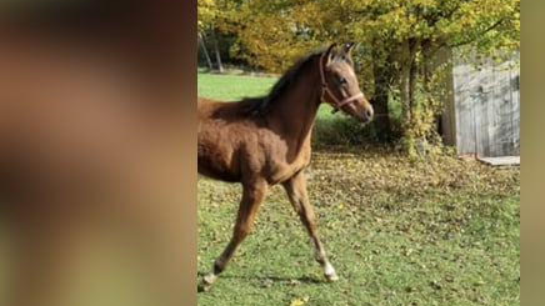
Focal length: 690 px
In camera coordinates, the brown horse at pixel (276, 141) has a depth of 416 cm.
